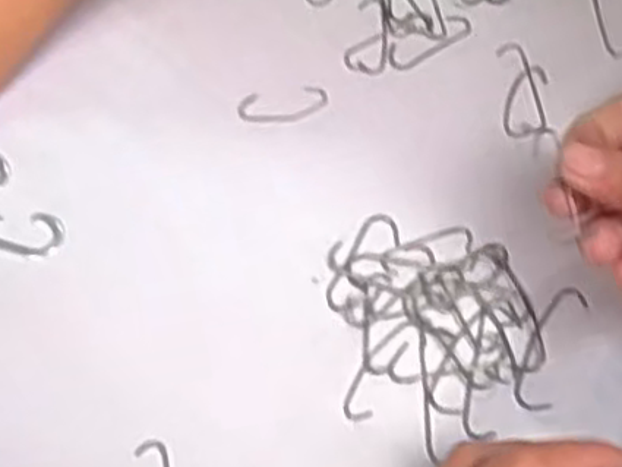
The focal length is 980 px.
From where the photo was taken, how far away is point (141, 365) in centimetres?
36.1

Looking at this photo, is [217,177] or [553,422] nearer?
[553,422]

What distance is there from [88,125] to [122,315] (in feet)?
0.277

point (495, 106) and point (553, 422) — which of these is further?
point (495, 106)

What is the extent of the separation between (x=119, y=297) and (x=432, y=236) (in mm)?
123

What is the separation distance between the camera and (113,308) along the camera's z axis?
37.0 centimetres

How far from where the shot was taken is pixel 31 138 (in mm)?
398

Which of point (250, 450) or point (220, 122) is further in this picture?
point (220, 122)

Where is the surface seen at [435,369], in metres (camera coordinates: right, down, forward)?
(0.046, 0.050, 0.363)

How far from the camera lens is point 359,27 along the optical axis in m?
0.424

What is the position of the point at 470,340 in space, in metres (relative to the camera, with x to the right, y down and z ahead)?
(0.059, 0.040, 0.367)

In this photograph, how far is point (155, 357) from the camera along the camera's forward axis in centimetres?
36.2

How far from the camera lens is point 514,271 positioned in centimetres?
37.9

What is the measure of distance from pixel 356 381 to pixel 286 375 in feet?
0.084

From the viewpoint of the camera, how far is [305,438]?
1.154ft

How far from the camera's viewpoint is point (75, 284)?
37.4 cm

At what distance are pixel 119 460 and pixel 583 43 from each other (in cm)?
26.0

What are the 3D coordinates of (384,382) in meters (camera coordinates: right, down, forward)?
(0.027, 0.054, 0.360)

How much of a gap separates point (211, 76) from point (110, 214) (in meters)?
0.074

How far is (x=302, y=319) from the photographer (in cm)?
36.9
